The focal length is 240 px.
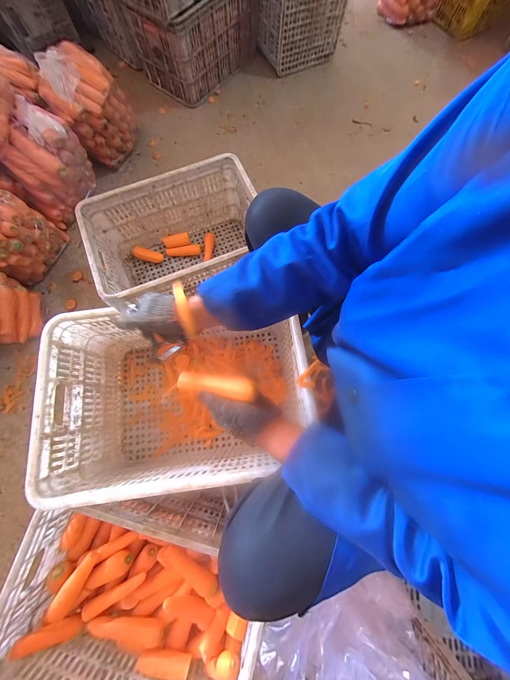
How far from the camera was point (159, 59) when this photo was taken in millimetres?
1171

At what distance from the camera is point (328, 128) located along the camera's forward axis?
1.184 meters

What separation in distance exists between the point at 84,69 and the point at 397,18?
173.6 cm

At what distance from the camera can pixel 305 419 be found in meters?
0.559

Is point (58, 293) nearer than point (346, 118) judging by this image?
Yes

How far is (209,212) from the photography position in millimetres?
954

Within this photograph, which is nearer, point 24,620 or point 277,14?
point 24,620

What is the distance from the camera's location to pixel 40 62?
32.01 inches

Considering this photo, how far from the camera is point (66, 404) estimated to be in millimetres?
602

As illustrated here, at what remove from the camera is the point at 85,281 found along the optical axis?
0.995 metres

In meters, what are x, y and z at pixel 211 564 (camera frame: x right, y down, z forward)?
(-0.103, 0.534, 0.567)

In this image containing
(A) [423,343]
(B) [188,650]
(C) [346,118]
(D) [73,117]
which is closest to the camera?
(A) [423,343]

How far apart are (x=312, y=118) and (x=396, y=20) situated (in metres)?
0.922

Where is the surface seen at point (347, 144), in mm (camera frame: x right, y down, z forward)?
(452, -956, 1166)

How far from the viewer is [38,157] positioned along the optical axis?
84.4 centimetres

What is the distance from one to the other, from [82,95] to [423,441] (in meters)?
1.429

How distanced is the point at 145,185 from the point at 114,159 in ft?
1.877

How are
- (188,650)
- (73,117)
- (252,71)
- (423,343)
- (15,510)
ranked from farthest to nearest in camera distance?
(252,71), (73,117), (15,510), (188,650), (423,343)

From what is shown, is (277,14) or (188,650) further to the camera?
(277,14)

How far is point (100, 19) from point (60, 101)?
1.032 metres

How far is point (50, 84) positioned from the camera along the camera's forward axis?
83.7 cm

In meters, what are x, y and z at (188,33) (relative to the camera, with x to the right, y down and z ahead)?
(-0.294, -1.346, 1.049)

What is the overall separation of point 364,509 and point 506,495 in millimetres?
172
